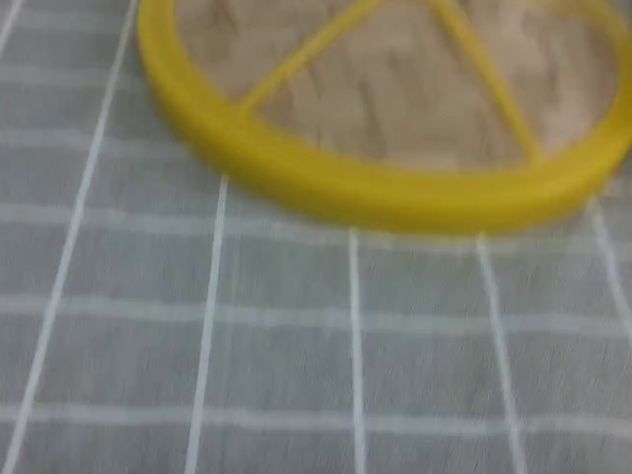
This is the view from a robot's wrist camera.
What's the distance from my viewpoint to the spot at pixel [212, 150]?
I'd estimate 32 centimeters.
Work out how far the spot at pixel [539, 417] is from the camera's viewpoint.
Estimated at 26 centimeters.
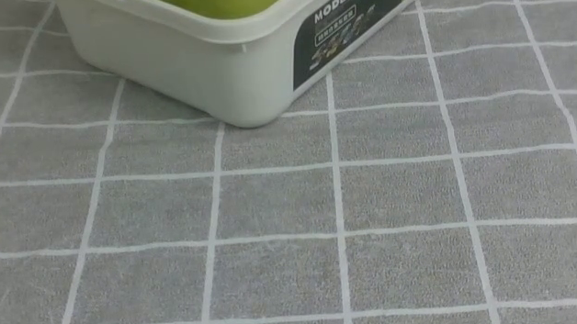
What's the distance from my viewpoint to the spot at pixel [358, 196]?
I'd estimate 32 centimeters.
Work out how far the spot at pixel [396, 262] is from the camera's viewpoint.
Estimated at 29 centimeters.
